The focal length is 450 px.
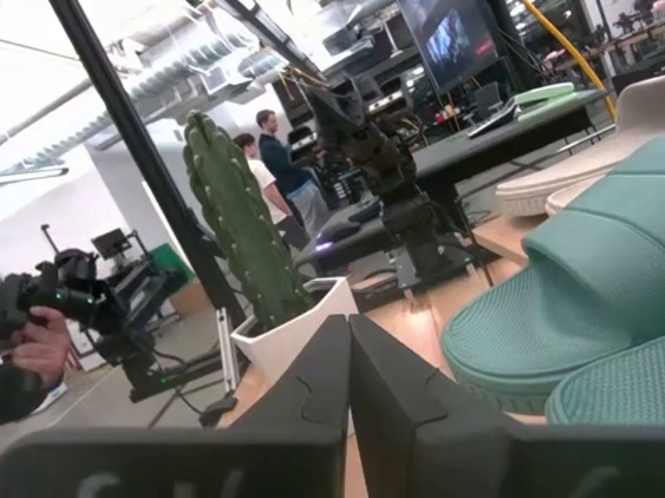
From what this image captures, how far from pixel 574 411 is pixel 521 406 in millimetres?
42

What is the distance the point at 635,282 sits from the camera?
15.1cm

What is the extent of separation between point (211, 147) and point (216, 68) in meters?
4.675

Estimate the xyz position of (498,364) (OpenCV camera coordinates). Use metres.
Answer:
(0.067, 0.047, 0.184)

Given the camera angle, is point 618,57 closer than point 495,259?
No

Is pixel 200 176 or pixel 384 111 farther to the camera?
pixel 384 111

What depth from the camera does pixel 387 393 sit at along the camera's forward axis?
7.4cm

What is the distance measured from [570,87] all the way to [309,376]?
1117mm

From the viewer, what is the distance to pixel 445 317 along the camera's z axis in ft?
2.094

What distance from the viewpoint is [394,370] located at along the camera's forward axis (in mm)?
76

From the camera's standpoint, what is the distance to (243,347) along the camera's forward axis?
1.595ft

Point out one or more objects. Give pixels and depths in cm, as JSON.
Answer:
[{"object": "teal slides", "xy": [590, 318], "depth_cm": 18.5}]

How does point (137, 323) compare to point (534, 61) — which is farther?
point (534, 61)

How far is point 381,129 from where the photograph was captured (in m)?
0.613

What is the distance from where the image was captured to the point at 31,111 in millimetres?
4323

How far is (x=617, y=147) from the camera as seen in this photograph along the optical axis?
37.6 cm

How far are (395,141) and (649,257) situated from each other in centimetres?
52.9

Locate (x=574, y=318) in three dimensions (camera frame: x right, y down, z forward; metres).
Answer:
(0.103, 0.030, 0.196)
